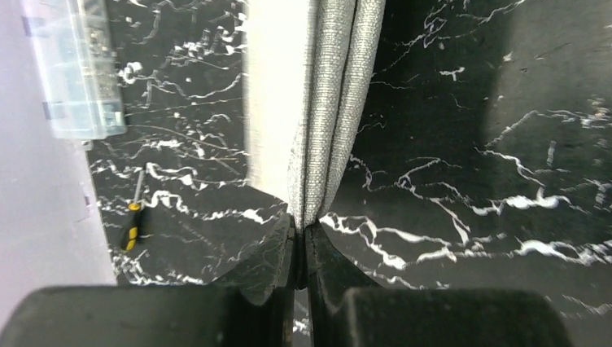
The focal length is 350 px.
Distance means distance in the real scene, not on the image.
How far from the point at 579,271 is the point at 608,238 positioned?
0.029 metres

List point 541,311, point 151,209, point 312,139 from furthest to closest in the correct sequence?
1. point 151,209
2. point 312,139
3. point 541,311

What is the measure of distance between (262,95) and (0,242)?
467 mm

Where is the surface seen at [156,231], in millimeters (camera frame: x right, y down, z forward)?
(-217, 85, 507)

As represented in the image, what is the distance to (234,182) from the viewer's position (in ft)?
1.294

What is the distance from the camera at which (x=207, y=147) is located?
406 mm

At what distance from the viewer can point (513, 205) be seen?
244 mm

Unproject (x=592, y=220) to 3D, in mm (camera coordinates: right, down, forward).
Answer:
(183, 30, 221)

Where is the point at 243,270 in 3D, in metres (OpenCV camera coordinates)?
(-0.016, 0.024, 0.088)

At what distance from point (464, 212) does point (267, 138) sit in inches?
7.50

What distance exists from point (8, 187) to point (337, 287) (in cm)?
62.4

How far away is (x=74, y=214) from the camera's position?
0.585 meters

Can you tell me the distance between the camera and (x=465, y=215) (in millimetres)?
264

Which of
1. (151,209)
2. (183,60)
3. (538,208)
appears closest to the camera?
(538,208)

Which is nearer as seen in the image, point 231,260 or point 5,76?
point 231,260

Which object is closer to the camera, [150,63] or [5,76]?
[150,63]

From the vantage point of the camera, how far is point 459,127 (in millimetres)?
253

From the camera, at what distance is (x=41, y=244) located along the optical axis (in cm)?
54.6

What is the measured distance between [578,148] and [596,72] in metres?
0.046

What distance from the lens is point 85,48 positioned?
0.440 meters

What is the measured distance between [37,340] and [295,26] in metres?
0.300

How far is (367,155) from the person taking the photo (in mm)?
298

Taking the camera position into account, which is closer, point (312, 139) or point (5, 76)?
point (312, 139)
